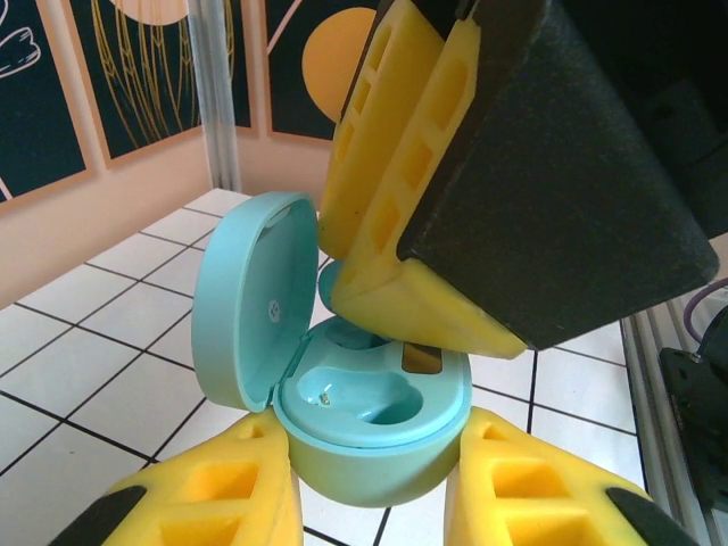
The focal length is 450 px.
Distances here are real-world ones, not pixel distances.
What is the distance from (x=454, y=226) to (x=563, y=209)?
16mm

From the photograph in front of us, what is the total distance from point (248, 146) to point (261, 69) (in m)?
0.14

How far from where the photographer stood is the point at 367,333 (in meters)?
0.11

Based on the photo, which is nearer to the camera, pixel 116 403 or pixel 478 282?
pixel 478 282

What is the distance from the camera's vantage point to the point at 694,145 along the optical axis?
0.06 meters

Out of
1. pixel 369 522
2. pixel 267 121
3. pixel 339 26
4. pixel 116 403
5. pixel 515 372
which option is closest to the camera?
pixel 369 522

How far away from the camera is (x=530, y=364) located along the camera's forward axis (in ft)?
1.65

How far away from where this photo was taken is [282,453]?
2.88 inches

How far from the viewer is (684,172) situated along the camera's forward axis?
6.7cm

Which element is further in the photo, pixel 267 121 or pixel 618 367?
pixel 267 121

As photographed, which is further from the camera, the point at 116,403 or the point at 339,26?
the point at 339,26

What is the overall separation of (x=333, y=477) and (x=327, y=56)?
29.22 inches

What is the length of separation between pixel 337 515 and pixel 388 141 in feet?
1.07

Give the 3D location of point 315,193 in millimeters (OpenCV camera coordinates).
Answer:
(-86, -153, 842)

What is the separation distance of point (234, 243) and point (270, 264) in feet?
0.06

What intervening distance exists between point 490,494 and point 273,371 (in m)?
0.05

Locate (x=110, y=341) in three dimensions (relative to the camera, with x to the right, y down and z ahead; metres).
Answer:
(-0.277, 0.073, 0.493)

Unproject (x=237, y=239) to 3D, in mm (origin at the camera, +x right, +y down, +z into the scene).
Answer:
(-22, -6, 78)

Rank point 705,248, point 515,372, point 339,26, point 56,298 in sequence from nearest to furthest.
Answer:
point 705,248 → point 515,372 → point 56,298 → point 339,26

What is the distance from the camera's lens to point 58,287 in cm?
56.8

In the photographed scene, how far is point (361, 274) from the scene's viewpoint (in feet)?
0.28

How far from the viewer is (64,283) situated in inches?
22.58

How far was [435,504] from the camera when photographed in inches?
14.20
